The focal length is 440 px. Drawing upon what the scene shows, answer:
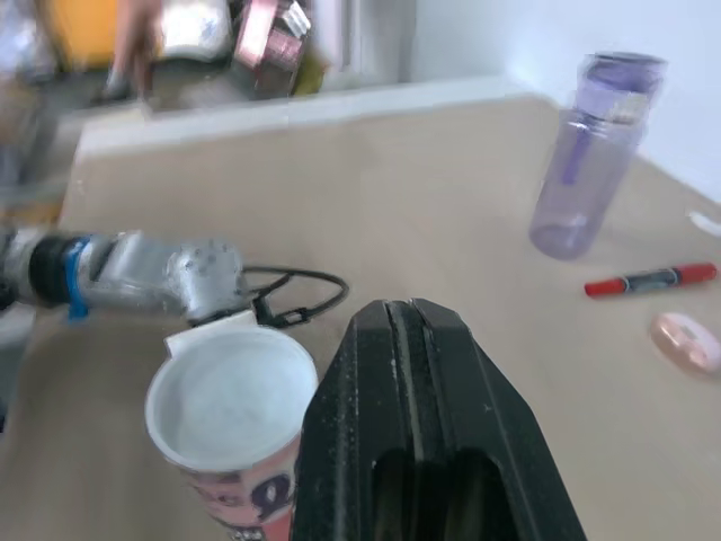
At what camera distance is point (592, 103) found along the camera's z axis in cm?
38.5

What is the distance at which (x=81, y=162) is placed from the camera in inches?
25.12

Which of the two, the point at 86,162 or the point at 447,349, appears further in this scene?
the point at 86,162

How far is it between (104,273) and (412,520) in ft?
1.053

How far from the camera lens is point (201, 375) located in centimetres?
18.5

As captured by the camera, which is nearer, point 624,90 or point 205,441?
point 205,441

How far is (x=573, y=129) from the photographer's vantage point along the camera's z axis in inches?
16.05

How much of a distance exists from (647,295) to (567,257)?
7.8 centimetres

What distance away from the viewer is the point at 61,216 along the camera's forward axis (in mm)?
516

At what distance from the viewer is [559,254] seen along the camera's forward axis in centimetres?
44.4

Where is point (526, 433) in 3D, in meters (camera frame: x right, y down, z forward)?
(0.023, 0.023, 0.061)

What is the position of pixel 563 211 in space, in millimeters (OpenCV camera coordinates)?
(203, -59, 438)

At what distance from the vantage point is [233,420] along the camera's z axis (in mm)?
176

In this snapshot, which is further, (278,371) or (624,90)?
(624,90)

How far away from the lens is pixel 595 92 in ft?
1.244

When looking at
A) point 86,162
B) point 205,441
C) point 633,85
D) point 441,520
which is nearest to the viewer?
point 441,520

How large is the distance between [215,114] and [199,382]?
692 millimetres

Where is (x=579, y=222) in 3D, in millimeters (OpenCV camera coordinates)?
(216, -47, 431)

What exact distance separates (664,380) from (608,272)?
128 millimetres

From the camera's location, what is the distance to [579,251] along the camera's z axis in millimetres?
441

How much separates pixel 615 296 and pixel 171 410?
0.382 metres

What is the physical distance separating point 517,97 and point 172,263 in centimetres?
71.6

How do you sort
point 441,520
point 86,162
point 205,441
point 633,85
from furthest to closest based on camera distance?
point 86,162, point 633,85, point 205,441, point 441,520
